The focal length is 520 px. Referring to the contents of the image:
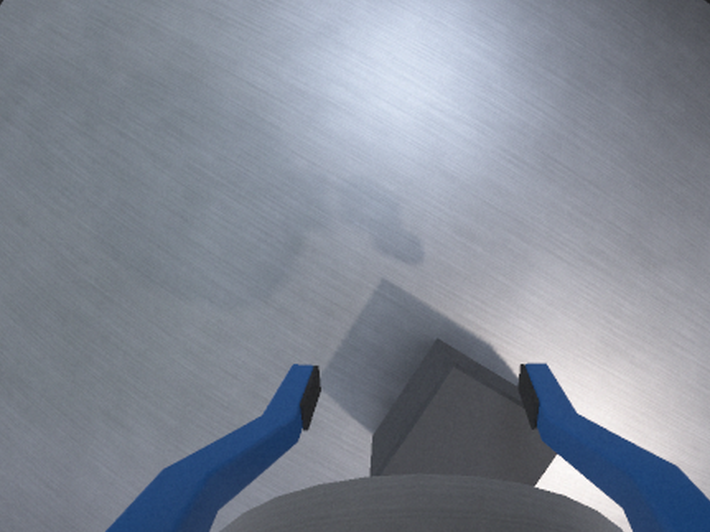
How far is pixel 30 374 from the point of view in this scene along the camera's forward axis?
9.47 inches

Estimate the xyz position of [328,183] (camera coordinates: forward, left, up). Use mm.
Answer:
(229, 12, 37)

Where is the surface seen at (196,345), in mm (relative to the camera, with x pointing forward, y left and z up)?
(234, 75, -37)

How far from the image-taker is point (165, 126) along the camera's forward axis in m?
0.234

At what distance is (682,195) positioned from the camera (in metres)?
0.219

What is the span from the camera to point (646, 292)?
0.221 metres

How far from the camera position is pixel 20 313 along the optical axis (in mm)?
240

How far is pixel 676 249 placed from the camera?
0.720 ft

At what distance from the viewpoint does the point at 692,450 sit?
220 mm

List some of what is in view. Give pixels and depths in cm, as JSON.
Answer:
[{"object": "cube", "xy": [458, 425], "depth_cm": 17.3}]

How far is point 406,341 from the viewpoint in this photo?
0.228 m
